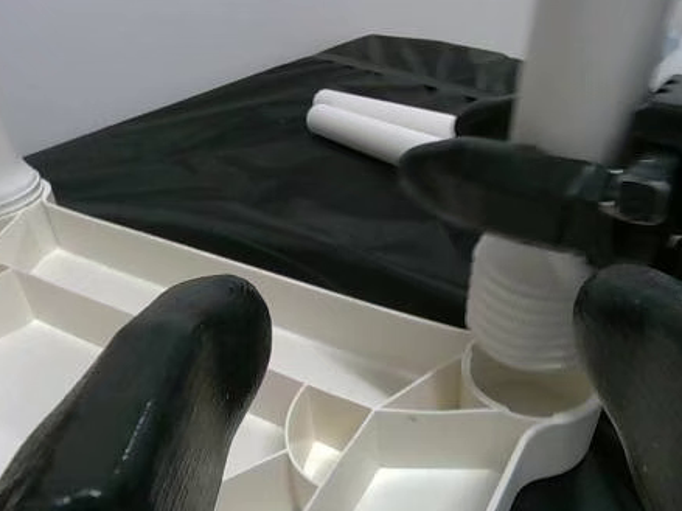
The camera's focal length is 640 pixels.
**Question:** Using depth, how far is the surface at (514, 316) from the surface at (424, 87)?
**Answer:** I'd say 39.2 cm.

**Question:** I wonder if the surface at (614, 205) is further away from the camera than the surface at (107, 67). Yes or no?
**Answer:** No

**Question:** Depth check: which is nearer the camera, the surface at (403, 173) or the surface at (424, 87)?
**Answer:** The surface at (403, 173), by the look of it.

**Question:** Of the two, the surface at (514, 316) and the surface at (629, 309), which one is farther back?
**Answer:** The surface at (514, 316) is more distant.

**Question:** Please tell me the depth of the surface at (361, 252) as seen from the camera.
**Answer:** I'd estimate 34.8 cm.

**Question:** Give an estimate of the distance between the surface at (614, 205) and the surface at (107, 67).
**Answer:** My estimate is 47.5 cm.

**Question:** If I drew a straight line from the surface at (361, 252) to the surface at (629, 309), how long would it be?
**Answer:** About 26.5 cm.

